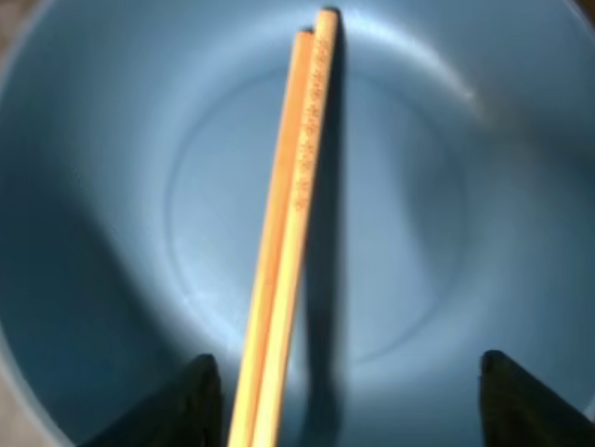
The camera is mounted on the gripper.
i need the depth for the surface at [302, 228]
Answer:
approx. 0.159 m
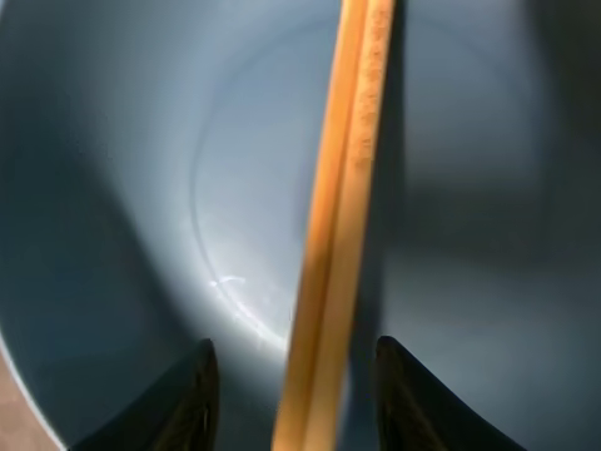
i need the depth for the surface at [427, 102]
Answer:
approx. 0.129 m
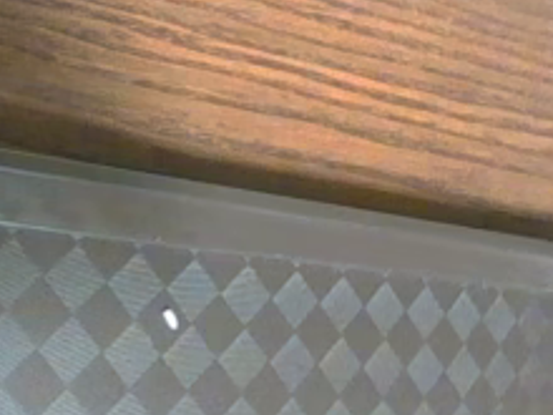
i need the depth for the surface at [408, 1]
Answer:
approx. 0.291 m
